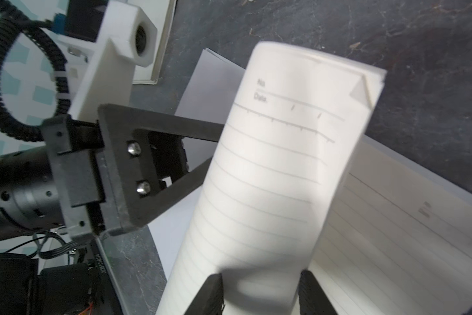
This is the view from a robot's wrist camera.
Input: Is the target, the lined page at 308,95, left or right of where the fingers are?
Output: right
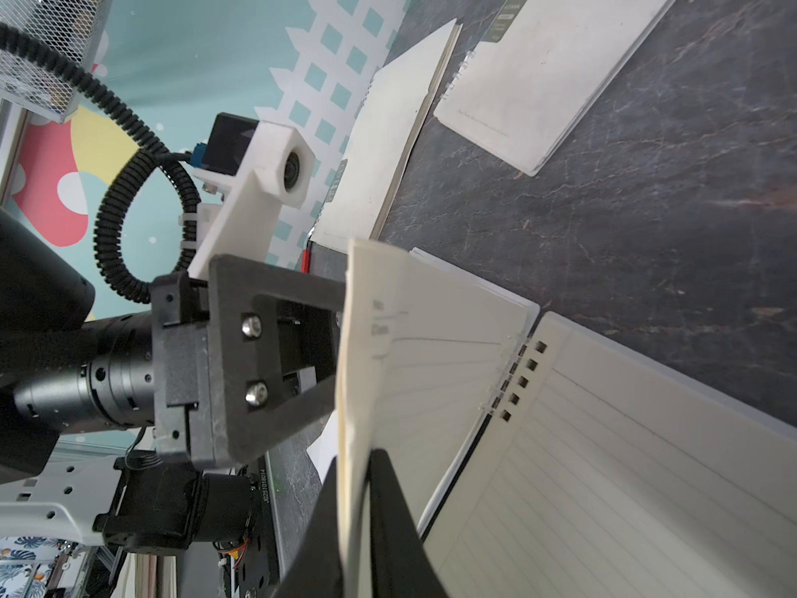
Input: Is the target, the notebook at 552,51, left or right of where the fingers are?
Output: right
